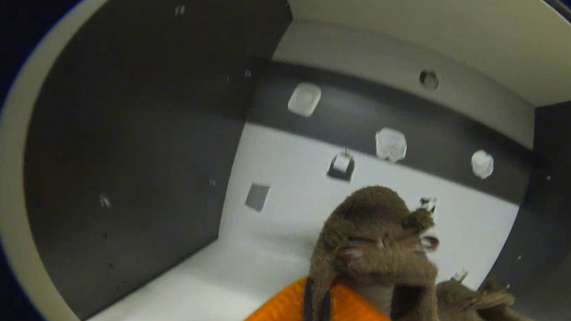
Does the white shelf at pixel [200, 291] lie beyond 30 centimetres of the camera? (Y/N) -> N.
Does the shoe cabinet at pixel [151, 138] sit beyond the 34 centimetres mark from the camera? (Y/N) -> N.
Pixel [254, 26] vs pixel [167, 180], which is nearer the lens? -> Pixel [167, 180].
Where along the depth axis is pixel [481, 152], counting from the camera? Measure in cm. -> 23.3 centimetres.
What is the distance between the camera and pixel [343, 20]? Measure in cm. -> 28.1 centimetres.
Can you tell me which is farther away, pixel [418, 33] or pixel [224, 46]? -> Pixel [418, 33].
Tell me the distance from the viewpoint to pixel [165, 266]. Measure in cm. -> 19.6 centimetres.
